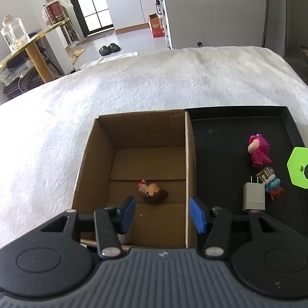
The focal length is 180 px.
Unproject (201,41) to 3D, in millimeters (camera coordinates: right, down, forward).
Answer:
(414, -1020, 1311)

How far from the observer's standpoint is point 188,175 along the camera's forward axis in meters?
0.20

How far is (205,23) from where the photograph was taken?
45.67 inches

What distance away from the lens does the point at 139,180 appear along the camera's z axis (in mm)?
307

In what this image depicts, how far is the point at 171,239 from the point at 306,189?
267 mm

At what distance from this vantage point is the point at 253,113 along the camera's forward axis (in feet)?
1.09

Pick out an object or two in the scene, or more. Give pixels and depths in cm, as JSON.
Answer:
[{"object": "white blanket", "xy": [141, 80], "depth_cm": 51.4}, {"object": "cardboard box", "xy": [101, 156], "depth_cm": 29.3}, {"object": "white charger", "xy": [254, 198], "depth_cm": 24.2}]

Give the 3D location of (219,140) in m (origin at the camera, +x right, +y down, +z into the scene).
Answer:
(0.126, -0.026, 0.325)

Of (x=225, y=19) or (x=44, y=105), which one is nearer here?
(x=44, y=105)

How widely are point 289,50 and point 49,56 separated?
178.0 centimetres

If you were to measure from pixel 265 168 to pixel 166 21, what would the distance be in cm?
159.8

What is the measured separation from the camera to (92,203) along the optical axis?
0.25m

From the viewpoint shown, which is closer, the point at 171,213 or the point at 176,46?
the point at 171,213

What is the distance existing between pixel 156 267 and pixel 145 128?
0.836 ft

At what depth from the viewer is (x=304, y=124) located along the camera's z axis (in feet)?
1.01

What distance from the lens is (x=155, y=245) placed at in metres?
0.24

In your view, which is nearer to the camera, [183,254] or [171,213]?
[183,254]

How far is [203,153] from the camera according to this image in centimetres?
31.9
